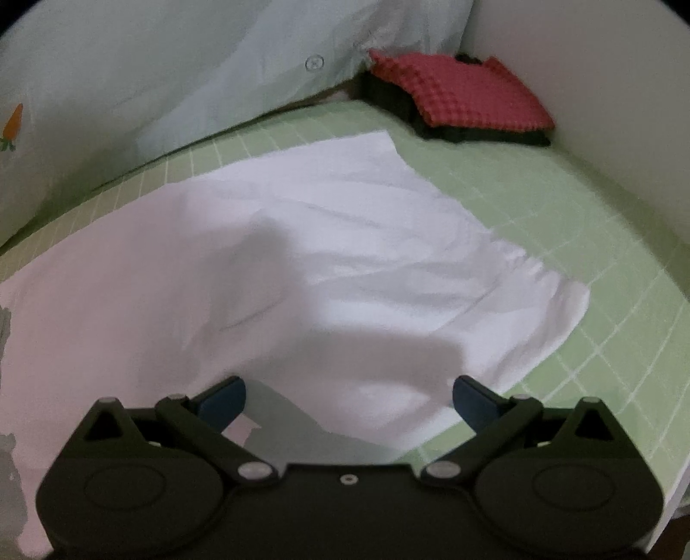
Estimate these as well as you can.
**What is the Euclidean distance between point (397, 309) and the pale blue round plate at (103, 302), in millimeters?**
I can't answer that: there isn't a pale blue round plate in the photo.

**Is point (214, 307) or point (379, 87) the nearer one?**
point (214, 307)

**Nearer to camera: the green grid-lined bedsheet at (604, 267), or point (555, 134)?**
The nearer one is the green grid-lined bedsheet at (604, 267).

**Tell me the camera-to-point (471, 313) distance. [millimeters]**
Its depth is about 207 mm.

